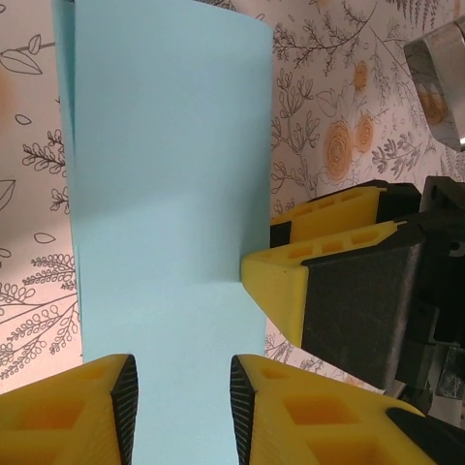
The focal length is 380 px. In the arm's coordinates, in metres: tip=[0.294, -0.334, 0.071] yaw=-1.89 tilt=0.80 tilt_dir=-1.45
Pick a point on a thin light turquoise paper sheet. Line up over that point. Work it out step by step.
Thin light turquoise paper sheet: pixel (171, 97)
Where the gripper would land: (79, 316)
Error right in the image ≈ 0.039 m
Error up in the image ≈ 0.078 m
Image right, in the arm's axes = (cos(yaw), sin(yaw)) = (cos(-1.89), sin(-1.89)) = (-0.314, -0.949)
Image up, in the arm's axes = (-sin(yaw), cos(yaw)) = (0.949, -0.314)
Move = error right × image right + error up × image up = 0.039 × (-0.314, -0.949) + 0.078 × (0.949, -0.314) = (0.062, -0.062) m
Target = tip + move = (0.294, -0.334) + (0.062, -0.062) = (0.356, -0.396) m
Length of the move = √(0.062² + (-0.062)²) = 0.088 m
Lined up before the move (within 0.02 m)? 0.088 ≥ 0.02, so no
